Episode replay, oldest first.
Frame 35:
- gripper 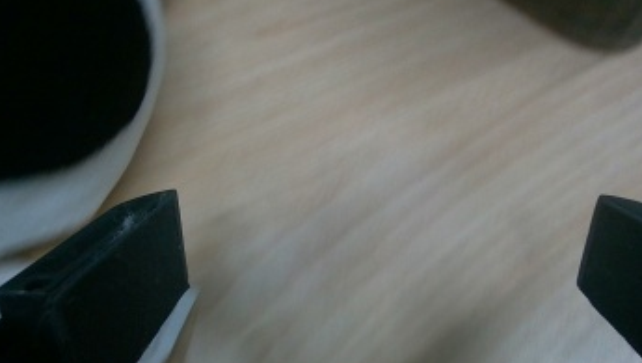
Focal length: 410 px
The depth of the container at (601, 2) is 0.187 m.
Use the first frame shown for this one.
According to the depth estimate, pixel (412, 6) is 0.197 m from the camera.
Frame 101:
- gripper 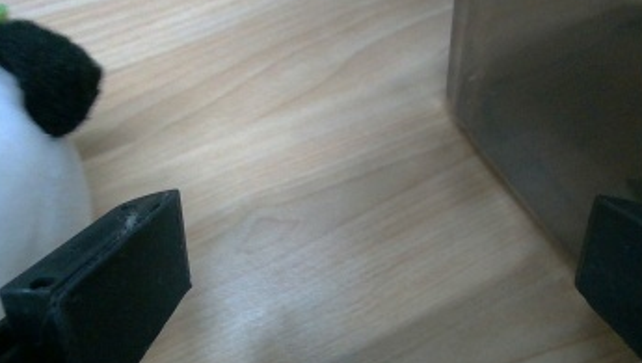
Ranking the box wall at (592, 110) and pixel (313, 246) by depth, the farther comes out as pixel (313, 246).
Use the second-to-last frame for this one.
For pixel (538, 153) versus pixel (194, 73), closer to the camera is pixel (538, 153).
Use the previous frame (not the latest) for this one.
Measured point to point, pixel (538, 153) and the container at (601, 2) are 0.099 m apart.
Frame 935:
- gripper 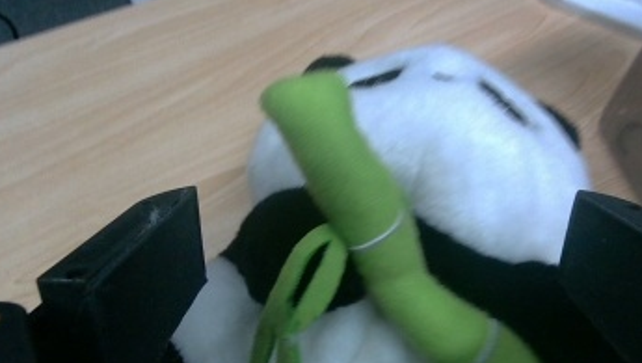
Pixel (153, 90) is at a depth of 0.290 m.
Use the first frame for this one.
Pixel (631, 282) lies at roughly 0.071 m from the camera.
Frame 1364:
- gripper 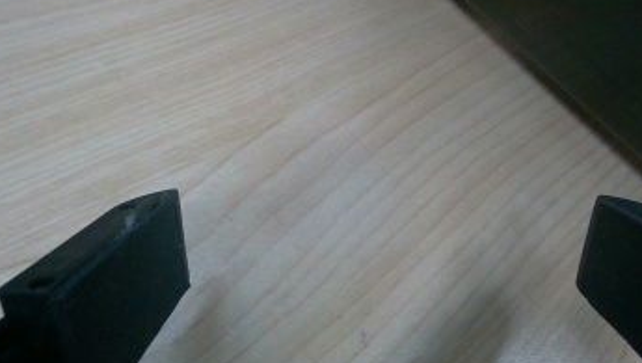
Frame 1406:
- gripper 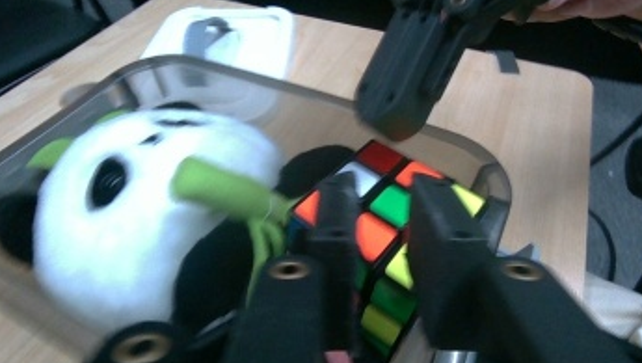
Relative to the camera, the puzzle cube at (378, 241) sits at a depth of 0.135 m.
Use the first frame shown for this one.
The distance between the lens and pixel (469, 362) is 0.113 m.
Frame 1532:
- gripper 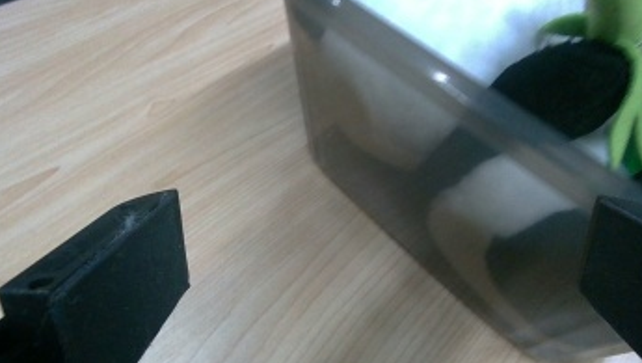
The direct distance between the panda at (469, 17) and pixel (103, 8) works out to 0.332 m.
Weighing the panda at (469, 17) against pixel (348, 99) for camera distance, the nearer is the panda at (469, 17).
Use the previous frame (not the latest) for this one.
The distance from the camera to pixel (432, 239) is 0.083 m.
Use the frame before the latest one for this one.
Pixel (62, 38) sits 0.938 m from the camera.
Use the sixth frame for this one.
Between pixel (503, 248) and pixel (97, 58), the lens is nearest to pixel (503, 248).
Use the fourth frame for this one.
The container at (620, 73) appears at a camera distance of 0.125 m.
